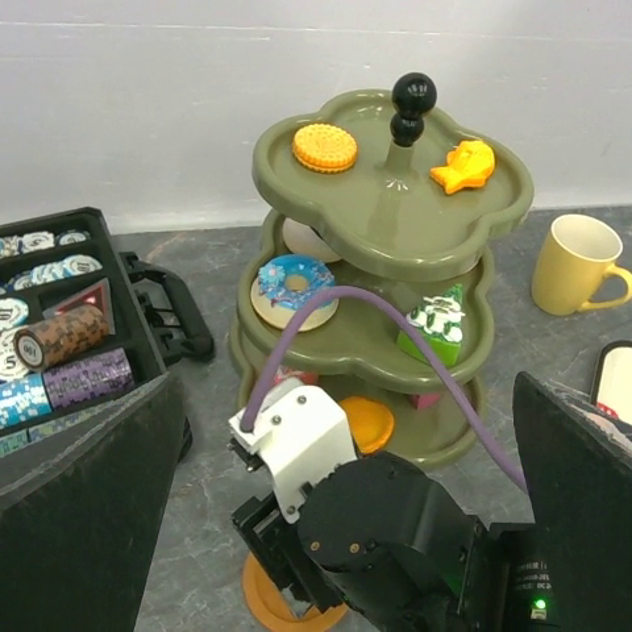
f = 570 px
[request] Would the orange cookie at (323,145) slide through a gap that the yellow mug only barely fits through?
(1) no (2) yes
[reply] 2
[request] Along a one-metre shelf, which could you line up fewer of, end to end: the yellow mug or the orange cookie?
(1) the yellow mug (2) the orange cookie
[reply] 1
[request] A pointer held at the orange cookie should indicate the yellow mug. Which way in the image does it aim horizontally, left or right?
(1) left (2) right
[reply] 2
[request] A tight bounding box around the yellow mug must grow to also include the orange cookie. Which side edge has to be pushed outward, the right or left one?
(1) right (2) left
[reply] 2
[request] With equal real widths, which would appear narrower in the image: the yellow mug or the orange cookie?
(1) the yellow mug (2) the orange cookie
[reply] 1
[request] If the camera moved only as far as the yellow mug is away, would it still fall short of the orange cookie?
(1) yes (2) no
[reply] 2
